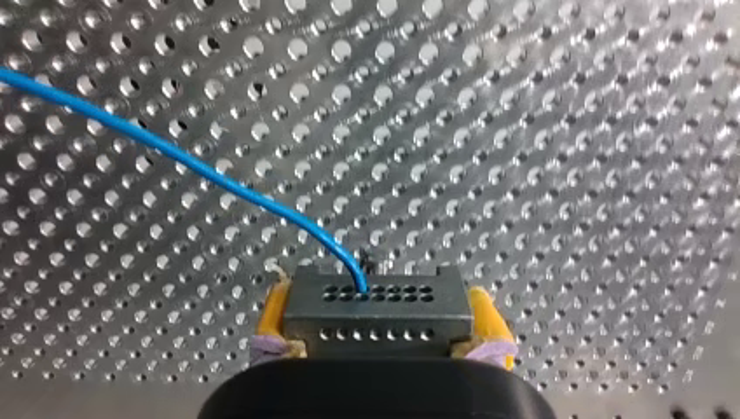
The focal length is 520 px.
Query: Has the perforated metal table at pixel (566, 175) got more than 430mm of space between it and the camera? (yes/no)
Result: no
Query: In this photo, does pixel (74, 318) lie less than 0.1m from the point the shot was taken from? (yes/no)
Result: no
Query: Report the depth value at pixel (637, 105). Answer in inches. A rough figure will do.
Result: approx. 10in
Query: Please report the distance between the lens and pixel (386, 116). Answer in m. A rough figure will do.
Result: approx. 0.26m
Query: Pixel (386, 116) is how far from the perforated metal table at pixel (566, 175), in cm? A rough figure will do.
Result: approx. 10cm
